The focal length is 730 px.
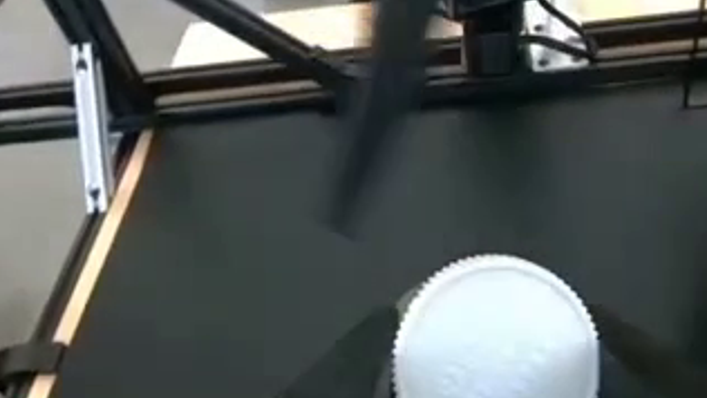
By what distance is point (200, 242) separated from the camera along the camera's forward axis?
24.07 inches

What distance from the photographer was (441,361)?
0.088 metres

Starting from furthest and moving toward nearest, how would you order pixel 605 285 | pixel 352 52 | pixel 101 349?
pixel 352 52
pixel 101 349
pixel 605 285

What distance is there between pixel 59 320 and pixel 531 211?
383mm

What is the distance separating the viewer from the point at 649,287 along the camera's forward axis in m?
0.487

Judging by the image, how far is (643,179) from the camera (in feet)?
1.814

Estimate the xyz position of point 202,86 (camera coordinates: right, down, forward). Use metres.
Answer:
(-0.151, -0.114, 0.745)

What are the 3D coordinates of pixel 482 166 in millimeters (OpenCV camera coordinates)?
(109, -27, 600)

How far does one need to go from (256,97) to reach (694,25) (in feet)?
1.362

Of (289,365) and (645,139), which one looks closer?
(289,365)

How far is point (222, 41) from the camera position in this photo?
2.640ft

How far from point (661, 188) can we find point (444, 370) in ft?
1.671

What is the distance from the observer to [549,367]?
8.6 centimetres

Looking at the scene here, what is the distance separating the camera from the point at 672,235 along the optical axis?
511 millimetres

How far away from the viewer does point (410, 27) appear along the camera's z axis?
0.327 feet

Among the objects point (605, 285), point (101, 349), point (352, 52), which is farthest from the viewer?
point (352, 52)

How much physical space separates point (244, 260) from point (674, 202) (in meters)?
0.338

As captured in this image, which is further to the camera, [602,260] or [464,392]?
[602,260]

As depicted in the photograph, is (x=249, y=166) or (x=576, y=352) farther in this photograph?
(x=249, y=166)

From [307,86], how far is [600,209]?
1.006ft

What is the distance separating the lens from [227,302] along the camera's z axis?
562 mm

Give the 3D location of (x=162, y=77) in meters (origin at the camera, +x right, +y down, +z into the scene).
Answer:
(-0.194, -0.125, 0.759)

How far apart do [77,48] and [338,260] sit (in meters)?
0.317
